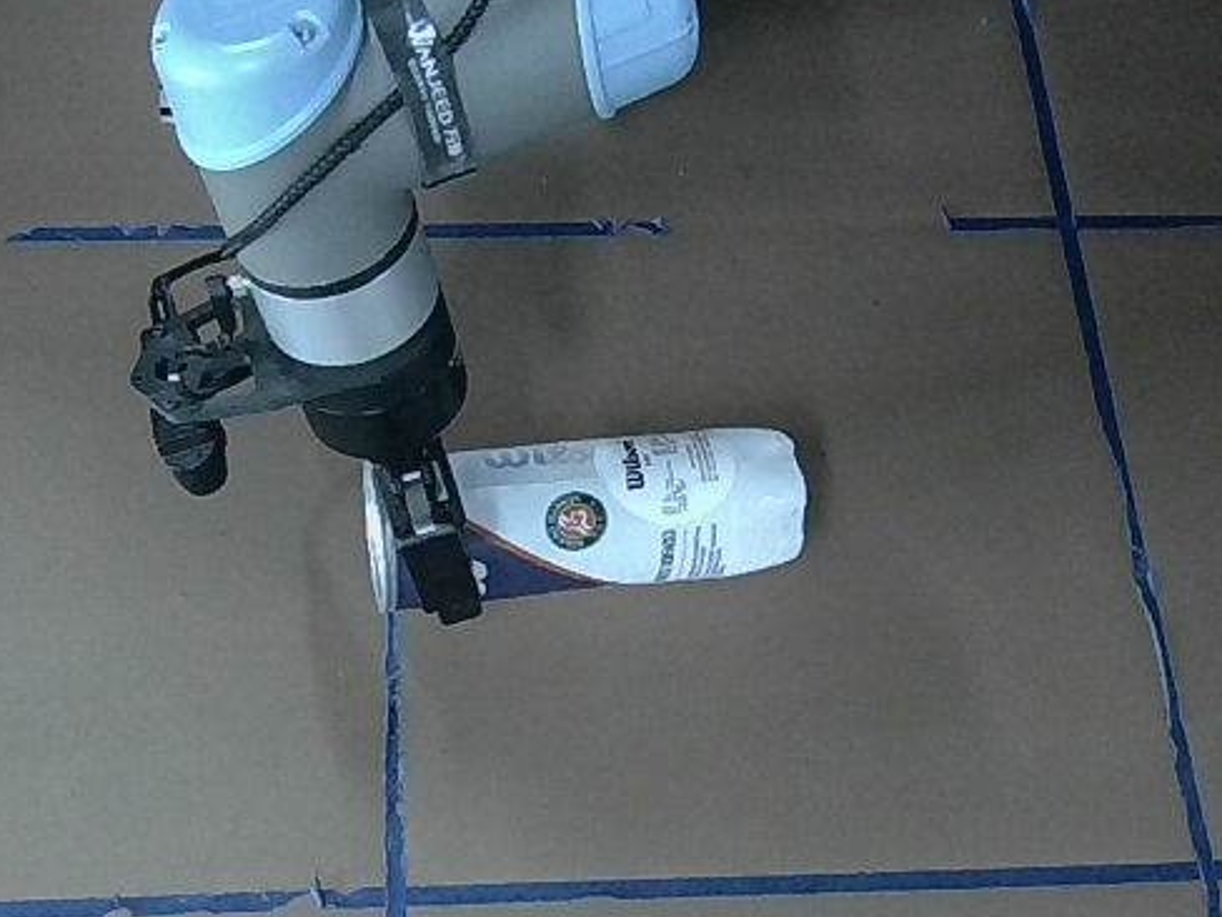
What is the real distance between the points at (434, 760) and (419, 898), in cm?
7.4
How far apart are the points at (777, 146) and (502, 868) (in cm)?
47.9
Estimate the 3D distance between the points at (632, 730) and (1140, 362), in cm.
37.2
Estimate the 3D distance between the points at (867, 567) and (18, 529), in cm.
44.9
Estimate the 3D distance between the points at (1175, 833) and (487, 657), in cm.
35.8
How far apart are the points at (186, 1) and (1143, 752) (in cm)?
58.5
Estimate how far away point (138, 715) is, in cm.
86.8
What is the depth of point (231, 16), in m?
0.600
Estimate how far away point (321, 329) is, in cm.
69.3
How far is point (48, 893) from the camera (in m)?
0.828
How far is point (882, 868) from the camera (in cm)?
84.9
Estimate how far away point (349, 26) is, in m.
0.607
